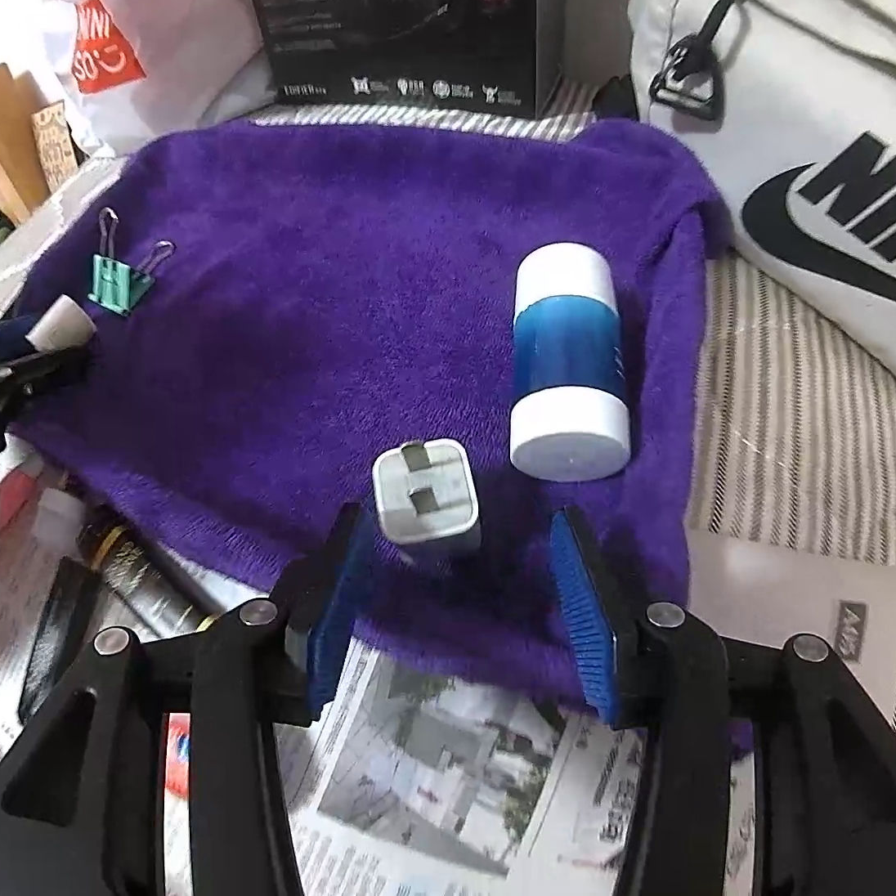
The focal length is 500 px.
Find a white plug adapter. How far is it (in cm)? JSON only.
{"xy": [425, 494], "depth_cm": 13.1}
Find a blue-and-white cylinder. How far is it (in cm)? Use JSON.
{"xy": [566, 365], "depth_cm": 14.4}
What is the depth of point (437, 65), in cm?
28.3
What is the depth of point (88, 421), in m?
0.185
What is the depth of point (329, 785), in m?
0.114
